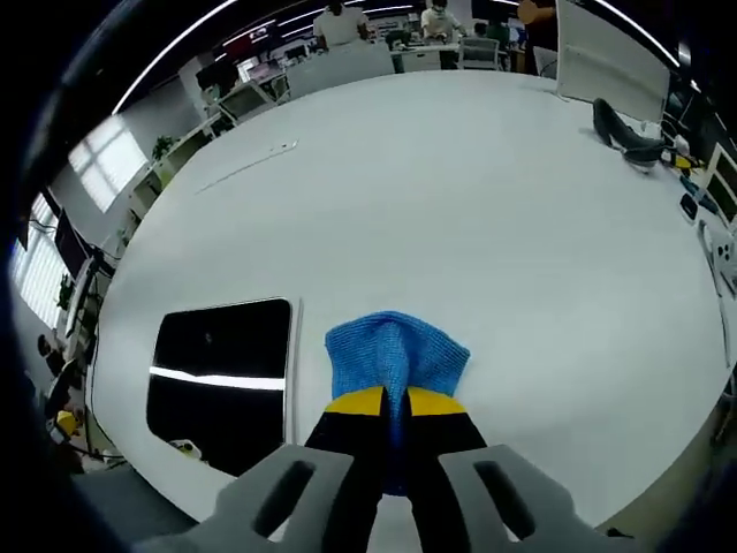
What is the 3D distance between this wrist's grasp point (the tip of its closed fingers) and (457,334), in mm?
54

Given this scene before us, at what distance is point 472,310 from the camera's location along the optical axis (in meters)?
0.164

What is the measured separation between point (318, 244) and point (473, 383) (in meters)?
0.181

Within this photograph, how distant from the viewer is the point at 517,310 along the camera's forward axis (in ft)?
0.512

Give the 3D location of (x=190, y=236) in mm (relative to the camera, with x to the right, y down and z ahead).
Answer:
(-330, -77, 322)

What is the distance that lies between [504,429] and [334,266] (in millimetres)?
183

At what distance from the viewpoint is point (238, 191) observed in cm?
35.4

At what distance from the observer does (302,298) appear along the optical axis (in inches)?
7.74

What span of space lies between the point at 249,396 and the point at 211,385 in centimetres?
5.0

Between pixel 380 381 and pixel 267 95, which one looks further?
pixel 267 95

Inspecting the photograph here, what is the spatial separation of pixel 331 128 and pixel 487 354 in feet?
1.580

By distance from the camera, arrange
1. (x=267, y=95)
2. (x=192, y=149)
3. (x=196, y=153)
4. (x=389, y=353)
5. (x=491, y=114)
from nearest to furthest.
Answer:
(x=389, y=353) → (x=491, y=114) → (x=196, y=153) → (x=267, y=95) → (x=192, y=149)

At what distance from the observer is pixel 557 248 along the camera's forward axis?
175 millimetres

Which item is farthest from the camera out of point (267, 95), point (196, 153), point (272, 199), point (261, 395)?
point (267, 95)

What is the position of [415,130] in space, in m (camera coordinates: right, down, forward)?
(0.057, -0.245, 0.337)

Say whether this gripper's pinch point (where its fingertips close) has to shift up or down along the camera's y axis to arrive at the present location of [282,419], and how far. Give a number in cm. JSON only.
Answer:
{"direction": "down", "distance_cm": 4.0}

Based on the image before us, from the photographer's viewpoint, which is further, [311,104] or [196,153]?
[196,153]

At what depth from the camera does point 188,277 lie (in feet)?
0.858

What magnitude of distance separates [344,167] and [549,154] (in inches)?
11.88

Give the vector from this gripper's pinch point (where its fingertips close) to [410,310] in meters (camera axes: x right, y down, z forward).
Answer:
(0.010, -0.034, 0.044)

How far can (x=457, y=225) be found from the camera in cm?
20.8

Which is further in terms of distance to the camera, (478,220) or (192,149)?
(192,149)

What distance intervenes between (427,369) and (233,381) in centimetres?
15.7

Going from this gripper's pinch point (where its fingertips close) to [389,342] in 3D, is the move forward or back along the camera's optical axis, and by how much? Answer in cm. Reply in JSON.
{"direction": "back", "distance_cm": 2.1}

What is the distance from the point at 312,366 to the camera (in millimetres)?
162

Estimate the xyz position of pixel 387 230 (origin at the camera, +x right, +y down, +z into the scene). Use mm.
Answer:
(7, -46, 219)

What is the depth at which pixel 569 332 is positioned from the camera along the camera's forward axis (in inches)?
5.37
